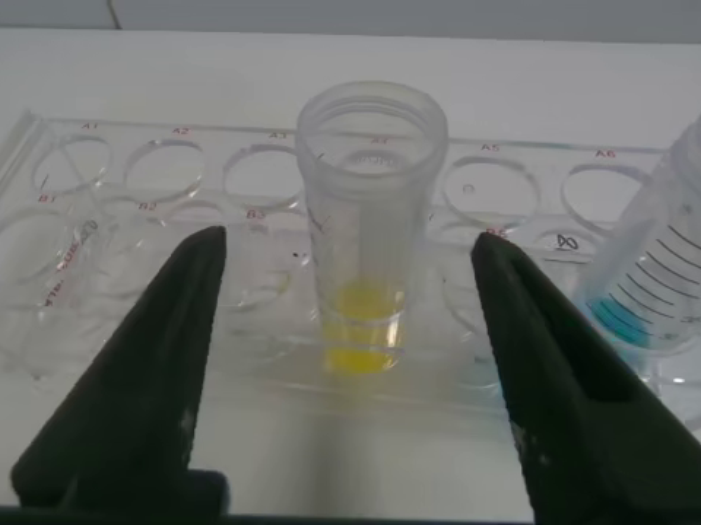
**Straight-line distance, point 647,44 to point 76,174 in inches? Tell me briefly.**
roughly 14.2 inches

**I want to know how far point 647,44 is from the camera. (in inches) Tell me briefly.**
12.6 inches, roughly.

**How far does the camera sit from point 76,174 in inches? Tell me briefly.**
Around 9.9 inches.

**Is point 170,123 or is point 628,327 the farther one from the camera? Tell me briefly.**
My answer is point 170,123.

